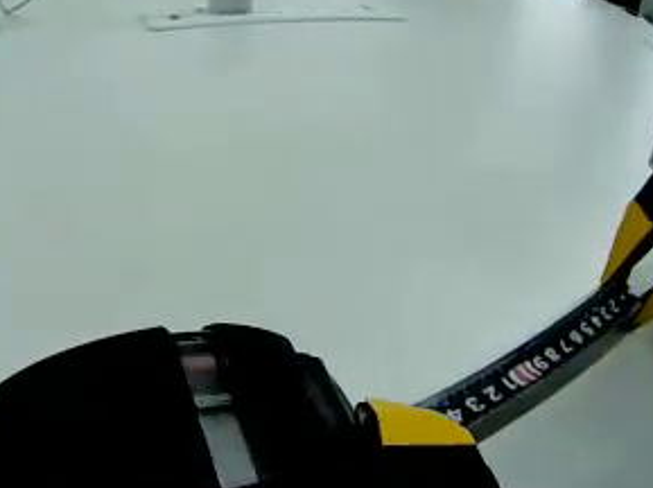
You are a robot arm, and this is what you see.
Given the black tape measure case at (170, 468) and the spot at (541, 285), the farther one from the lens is the spot at (541, 285).
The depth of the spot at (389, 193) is 273 mm.
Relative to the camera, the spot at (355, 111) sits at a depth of 337 mm.
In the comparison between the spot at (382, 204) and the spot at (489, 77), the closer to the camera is the spot at (382, 204).
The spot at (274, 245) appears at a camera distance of 226 mm.
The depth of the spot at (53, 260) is 187 mm.
